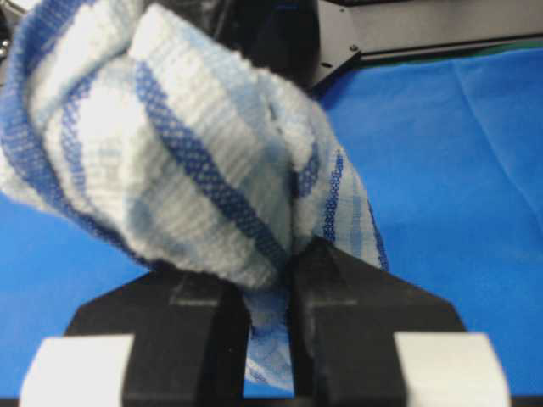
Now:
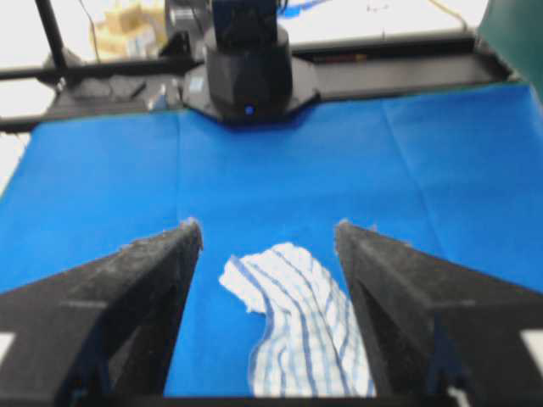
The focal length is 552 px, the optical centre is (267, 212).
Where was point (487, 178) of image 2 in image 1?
out of view
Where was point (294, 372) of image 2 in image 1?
out of view
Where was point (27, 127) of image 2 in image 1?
out of view
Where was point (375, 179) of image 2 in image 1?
[454, 190]
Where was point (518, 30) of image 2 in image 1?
out of view
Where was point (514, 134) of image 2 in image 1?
out of view
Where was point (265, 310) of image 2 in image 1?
out of view
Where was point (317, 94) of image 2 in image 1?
[357, 54]
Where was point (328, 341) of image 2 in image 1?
out of view
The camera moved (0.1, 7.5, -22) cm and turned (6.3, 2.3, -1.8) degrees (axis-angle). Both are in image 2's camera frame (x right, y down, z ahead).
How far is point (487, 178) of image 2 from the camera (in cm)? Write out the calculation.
Match in image 1: out of view, so can't triangulate
Depth: about 65.5 cm
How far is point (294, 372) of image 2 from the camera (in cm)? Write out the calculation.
Match in image 1: out of view, so can't triangulate
Depth: about 42.7 cm
